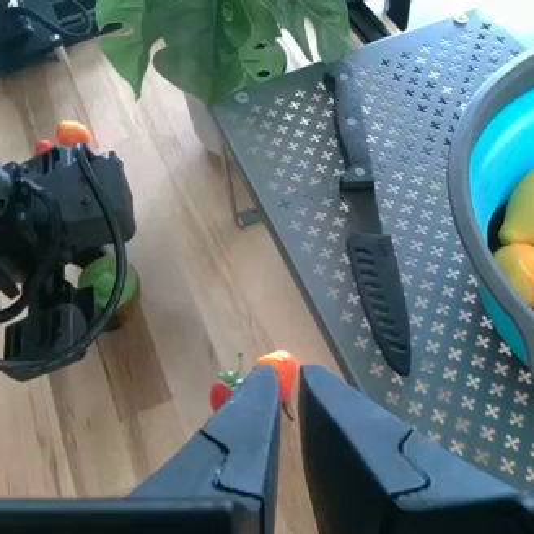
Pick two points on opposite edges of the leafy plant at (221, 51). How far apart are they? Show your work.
Actual span ≈ 17.0 cm
Endpoints: (103, 51), (344, 51)
Span in pixels = 344 - 103 = 241 px
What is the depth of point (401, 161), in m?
0.321
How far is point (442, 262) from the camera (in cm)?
28.6
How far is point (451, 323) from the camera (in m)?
0.269
